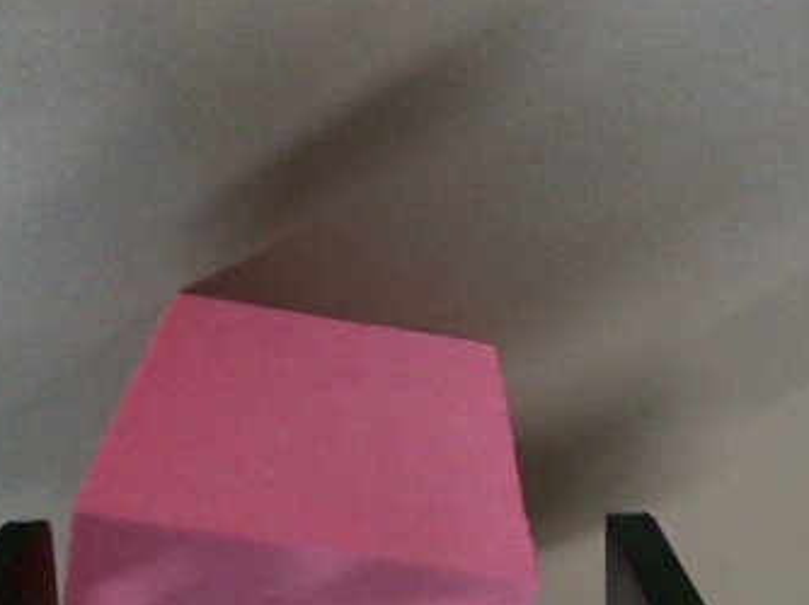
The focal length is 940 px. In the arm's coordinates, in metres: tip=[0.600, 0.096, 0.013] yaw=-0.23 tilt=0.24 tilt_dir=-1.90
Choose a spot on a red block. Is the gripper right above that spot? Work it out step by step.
Red block: pixel (303, 550)
Going straight down, the gripper lands at: (334, 528)
Offset right in the picture ~ 0.001 m
Offset up in the picture ~ 0.032 m, ignoring height (the point only appears below the landing spot because of the viewpoint)
Picture right, in the arm's axes = (cos(yaw), sin(yaw)) = (cos(-0.23), sin(-0.23)) = (0.974, -0.228)
Picture up, in the arm's axes = (-sin(yaw), cos(yaw)) = (0.228, 0.974)
Move = offset right * picture right + offset up * picture up = 0.001 * (0.974, -0.228) + 0.032 * (0.228, 0.974) = (0.008, 0.031) m
Goal = tip + move = (0.600, 0.096) + (0.008, 0.031) = (0.608, 0.127) m
Length of the move = sqrt(0.008**2 + 0.031**2) = 0.032 m
Lined up (within 0.02 m)? 0.032 >= 0.02, so no
